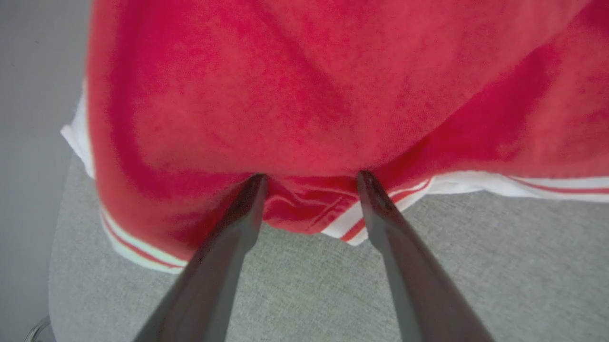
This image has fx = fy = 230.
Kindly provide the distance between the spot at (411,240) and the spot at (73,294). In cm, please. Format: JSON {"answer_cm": 22.1}
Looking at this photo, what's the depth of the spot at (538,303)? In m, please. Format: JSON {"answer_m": 0.095}
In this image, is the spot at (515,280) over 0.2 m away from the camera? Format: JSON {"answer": false}
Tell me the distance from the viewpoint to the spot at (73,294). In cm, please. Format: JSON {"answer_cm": 15.2}
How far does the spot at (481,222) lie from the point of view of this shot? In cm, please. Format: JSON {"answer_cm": 9.6}
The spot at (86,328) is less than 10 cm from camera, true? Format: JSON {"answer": false}
